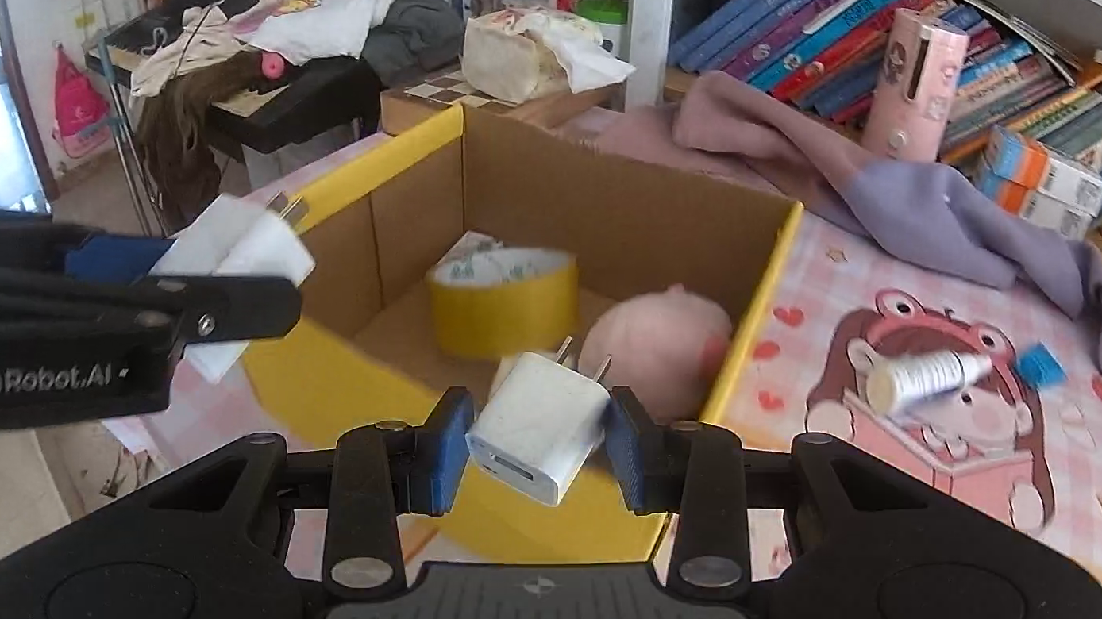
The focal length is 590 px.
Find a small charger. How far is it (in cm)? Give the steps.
Position in the image: (540, 430)
Edges: (504, 482), (578, 372)
Apparent size = √((578 − 504)² + (482 − 372)²) = 133 px
Actual size ≈ 3.0 cm
Depth = focal length × actual size ÷ apparent size = 590 × 3.0 ÷ 133 = 13.3 cm
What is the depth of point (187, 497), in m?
0.07
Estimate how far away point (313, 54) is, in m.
0.72
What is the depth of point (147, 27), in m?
1.01
